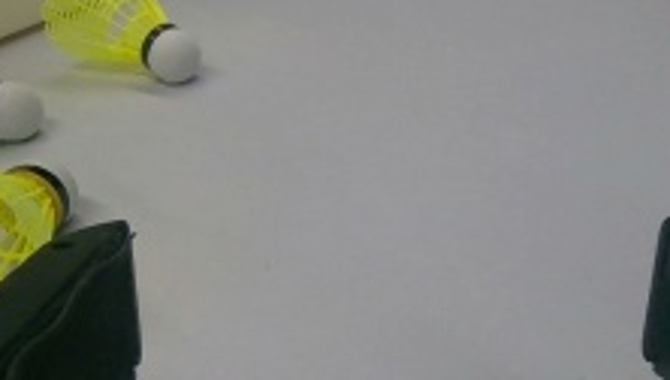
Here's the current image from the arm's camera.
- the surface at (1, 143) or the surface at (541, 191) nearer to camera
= surface at (541, 191)
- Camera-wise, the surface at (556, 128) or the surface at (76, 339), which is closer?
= surface at (76, 339)
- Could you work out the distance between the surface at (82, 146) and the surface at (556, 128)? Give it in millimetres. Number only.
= 208
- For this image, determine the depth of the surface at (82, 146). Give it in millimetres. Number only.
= 295
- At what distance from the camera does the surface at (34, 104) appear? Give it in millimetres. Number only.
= 299
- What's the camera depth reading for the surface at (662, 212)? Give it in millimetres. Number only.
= 230
